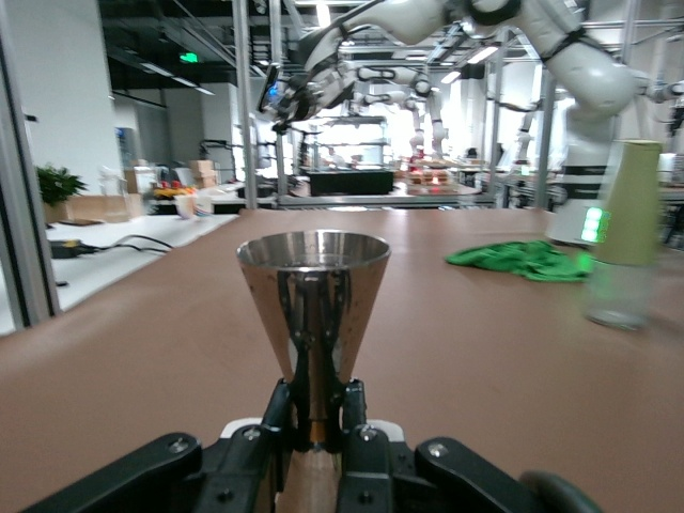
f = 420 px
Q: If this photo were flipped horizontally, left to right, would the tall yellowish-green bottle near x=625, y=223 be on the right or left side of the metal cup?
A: left
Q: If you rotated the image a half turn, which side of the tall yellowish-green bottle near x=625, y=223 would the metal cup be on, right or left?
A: right
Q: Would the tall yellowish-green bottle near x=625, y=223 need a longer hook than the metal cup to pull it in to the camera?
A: yes
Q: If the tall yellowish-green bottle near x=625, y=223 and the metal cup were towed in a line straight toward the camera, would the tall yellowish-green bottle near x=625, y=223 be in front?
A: no
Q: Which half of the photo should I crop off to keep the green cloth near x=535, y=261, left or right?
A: left
